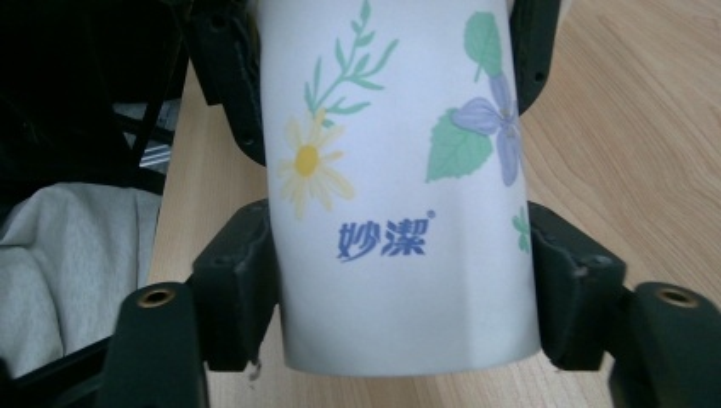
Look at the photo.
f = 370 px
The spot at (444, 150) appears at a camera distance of six centimetres.
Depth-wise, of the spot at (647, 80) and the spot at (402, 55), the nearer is the spot at (402, 55).
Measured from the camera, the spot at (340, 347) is seven centimetres away.
